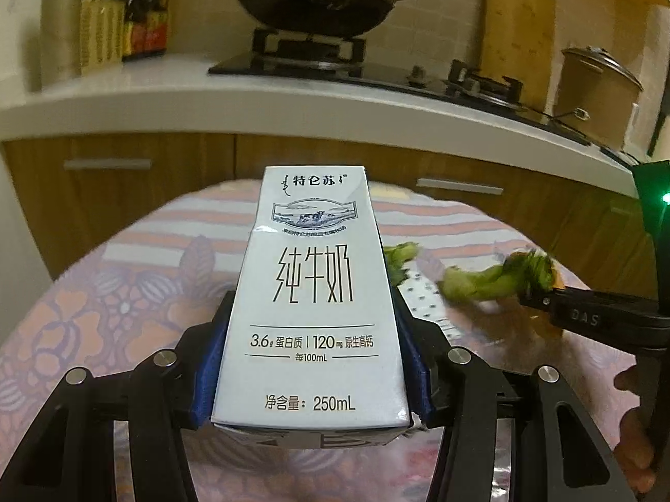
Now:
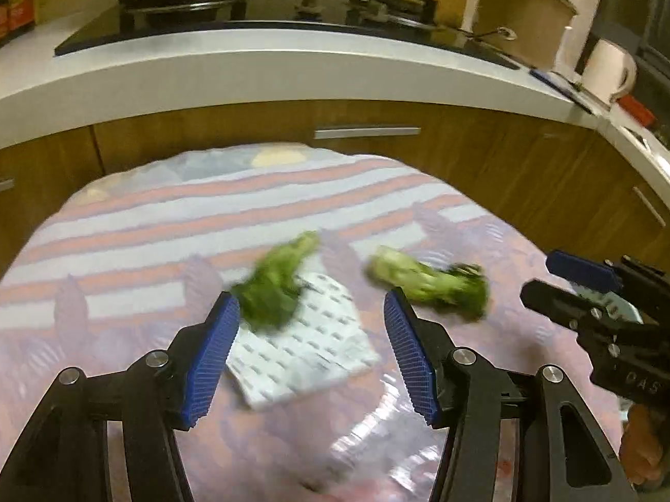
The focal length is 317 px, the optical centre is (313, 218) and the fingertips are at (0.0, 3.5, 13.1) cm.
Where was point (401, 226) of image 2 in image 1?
[483, 255]
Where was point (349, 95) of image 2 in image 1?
[447, 150]
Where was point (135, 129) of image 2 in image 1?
[271, 149]
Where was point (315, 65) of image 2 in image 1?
[420, 120]
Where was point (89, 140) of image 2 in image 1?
[230, 149]
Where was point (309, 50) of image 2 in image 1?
[421, 109]
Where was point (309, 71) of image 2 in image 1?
[419, 127]
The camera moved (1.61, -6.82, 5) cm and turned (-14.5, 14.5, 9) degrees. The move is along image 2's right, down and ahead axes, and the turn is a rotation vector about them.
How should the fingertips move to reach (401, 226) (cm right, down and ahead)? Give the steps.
In image 1: (483, 255)
Lens distortion: large, but it mostly cancels out here
Corrected for the turn = (483, 255) rotated by (14.5, -14.5, -9) degrees = (389, 156)
Disparity in y = 156 - 226 = -70 px
Pixels from centre = 156 - 218 = -62 px
Depth = (focal length * move down - pixels from centre * move ahead) / disparity = (317 * (-6.82) - (-62) * 5) / (-70) = (-2161.94 - (-310)) / (-70) = -1851.94 / (-70) = 26.5 cm
Right of the camera ≈ 7.5 cm
Down from the camera ≈ 0.6 cm
From the fingertips = (right, down, depth) - fingertips = (7.5, 0.6, 26.5) - (0.0, 3.5, 13.1) = (7.5, -2.9, 13.4) cm
If I closed now, would that point be between the fingertips? no
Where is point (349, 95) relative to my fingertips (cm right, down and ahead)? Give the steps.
In image 1: (447, 150)
Lens distortion: small
Corrected for the turn = (447, 150) rotated by (14.5, -14.5, -9) degrees = (349, 52)
Disparity in y = 52 - 95 = -43 px
Pixels from centre = 52 - 218 = -166 px
Depth = (focal length * move down - pixels from centre * move ahead) / disparity = (317 * (-6.82) - (-166) * 5) / (-43) = (-2161.94 - (-830)) / (-43) = -1331.94 / (-43) = 31.0 cm
Right of the camera ≈ 3.7 cm
Down from the camera ≈ -12.7 cm
From the fingertips = (right, down, depth) - fingertips = (3.7, -12.7, 31.0) - (0.0, 3.5, 13.1) = (3.7, -16.2, 17.9) cm
If I closed now, would that point be between the fingertips? no
